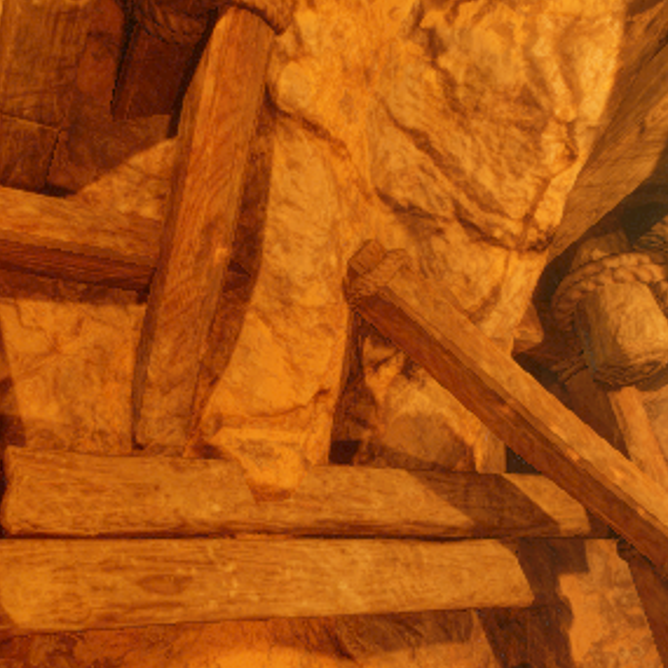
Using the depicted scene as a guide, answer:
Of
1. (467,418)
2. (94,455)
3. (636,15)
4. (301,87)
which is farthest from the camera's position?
(467,418)

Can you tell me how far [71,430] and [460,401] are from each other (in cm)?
131

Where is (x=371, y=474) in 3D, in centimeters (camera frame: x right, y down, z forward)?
(13, 51, 261)

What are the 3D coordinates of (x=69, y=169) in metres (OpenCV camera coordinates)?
(-0.81, -0.47, 2.36)

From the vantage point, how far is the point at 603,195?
295cm

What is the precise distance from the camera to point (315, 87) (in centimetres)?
232

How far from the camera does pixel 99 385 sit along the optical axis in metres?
2.37

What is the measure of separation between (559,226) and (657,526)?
1196 mm

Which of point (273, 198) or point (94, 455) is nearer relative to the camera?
point (94, 455)

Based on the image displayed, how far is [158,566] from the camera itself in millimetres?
2022

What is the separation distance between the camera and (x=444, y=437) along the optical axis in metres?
2.91

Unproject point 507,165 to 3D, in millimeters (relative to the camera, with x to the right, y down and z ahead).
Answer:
(602, -563, 2795)

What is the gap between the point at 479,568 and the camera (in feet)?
8.59

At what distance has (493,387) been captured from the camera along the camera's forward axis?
8.39 ft

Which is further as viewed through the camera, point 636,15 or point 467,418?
point 467,418

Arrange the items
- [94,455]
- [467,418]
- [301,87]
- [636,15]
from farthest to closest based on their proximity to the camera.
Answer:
[467,418] > [636,15] > [301,87] > [94,455]

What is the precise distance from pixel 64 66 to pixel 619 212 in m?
2.29

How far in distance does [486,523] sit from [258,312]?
1169mm

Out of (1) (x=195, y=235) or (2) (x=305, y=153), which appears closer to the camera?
(1) (x=195, y=235)

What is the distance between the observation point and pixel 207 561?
6.90 ft

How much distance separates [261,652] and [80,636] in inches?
21.8

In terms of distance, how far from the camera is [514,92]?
267 centimetres

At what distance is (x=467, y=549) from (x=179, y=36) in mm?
1863
